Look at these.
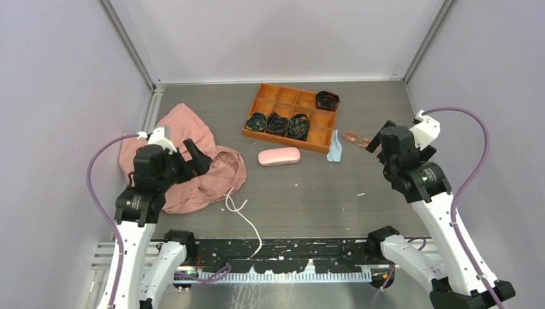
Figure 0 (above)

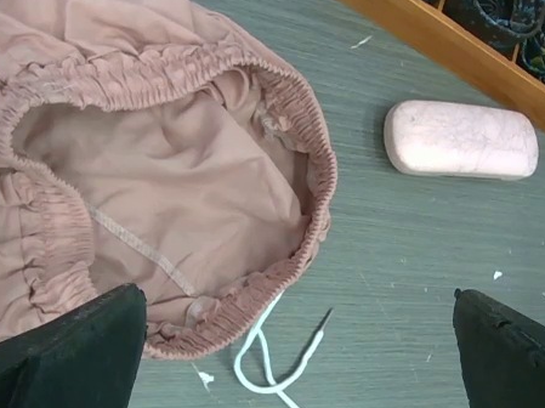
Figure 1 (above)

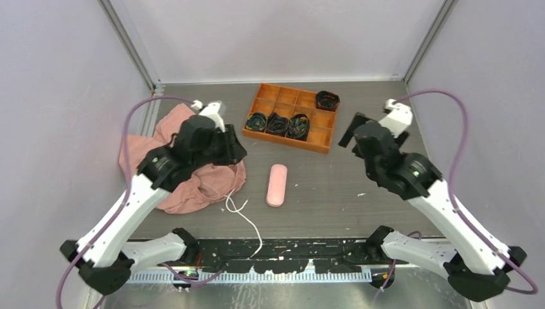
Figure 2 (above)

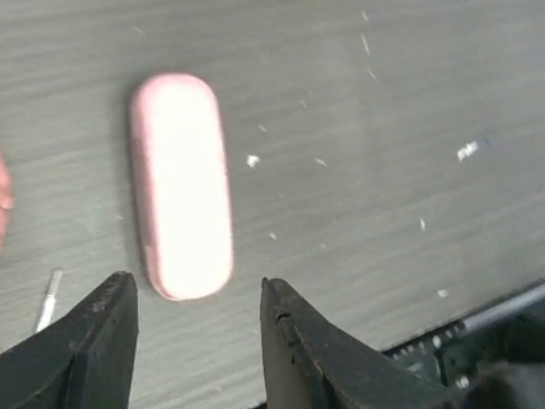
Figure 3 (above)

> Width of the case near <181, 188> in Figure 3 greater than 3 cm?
yes
